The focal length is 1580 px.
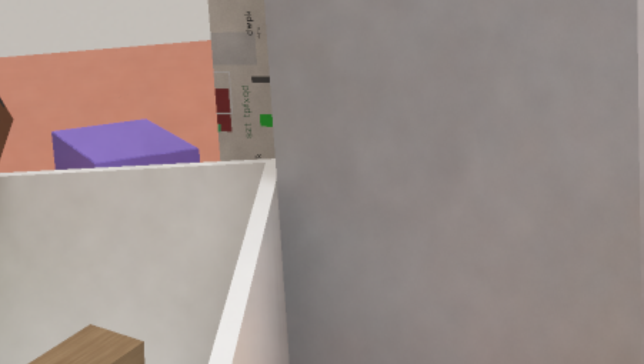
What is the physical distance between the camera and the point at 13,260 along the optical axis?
2.771 ft

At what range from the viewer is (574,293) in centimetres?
61.9

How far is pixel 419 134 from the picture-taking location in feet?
2.224

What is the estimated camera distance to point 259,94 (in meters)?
0.883

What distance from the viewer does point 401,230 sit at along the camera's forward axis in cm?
70.0

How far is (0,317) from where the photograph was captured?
2.796ft

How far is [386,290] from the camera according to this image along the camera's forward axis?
0.718m

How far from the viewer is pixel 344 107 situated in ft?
2.353
